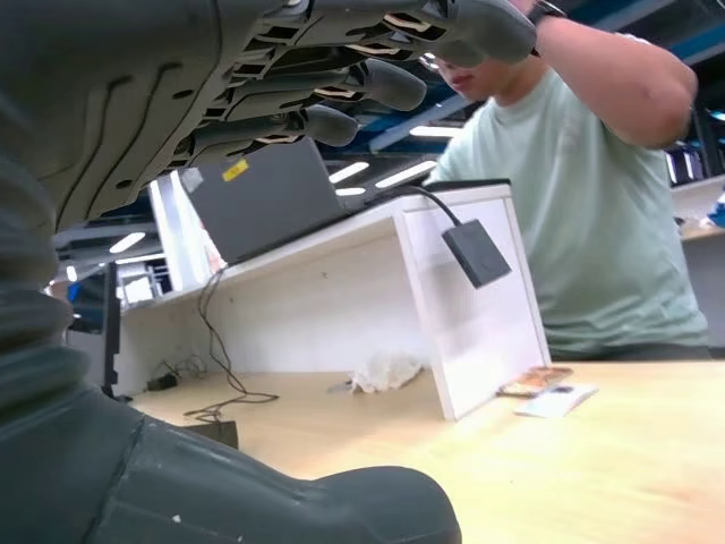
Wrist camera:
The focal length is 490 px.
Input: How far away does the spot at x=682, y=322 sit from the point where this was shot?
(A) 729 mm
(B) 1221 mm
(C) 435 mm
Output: A
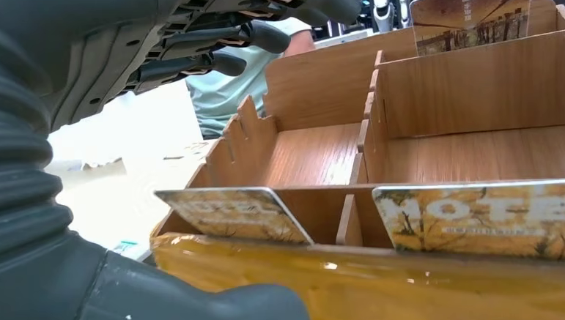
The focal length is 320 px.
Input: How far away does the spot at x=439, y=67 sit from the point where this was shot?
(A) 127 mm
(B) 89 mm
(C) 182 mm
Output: C
